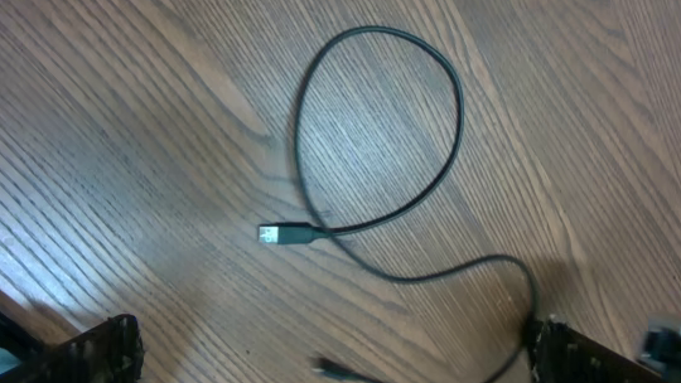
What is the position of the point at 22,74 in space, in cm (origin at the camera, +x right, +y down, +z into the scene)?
(-18.3, -6.7, 23.7)

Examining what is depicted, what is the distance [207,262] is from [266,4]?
0.177 meters

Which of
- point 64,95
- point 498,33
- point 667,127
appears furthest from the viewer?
point 667,127

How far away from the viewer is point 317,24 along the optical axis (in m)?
0.272

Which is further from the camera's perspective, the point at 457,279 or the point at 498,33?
the point at 457,279

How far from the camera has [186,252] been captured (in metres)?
0.281

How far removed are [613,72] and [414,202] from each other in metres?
0.207

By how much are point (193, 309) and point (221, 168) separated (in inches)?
4.08

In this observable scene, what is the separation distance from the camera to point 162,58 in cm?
25.3

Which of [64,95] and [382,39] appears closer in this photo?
[64,95]

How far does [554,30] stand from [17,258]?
1.349 feet

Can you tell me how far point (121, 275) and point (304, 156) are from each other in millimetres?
146

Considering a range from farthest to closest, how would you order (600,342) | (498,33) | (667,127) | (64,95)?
1. (600,342)
2. (667,127)
3. (498,33)
4. (64,95)

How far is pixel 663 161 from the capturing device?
37.6cm

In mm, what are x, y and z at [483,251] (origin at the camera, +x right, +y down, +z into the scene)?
(121, 51, 344)

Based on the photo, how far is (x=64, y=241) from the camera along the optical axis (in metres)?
0.260

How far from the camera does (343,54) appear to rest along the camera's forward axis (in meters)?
0.280

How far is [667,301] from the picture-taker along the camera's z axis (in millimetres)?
419

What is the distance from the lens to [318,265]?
0.308m

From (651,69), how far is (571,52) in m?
0.088

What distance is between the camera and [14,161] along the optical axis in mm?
244

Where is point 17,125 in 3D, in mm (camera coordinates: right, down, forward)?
(-189, -39, 241)

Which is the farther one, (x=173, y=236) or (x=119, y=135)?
(x=173, y=236)
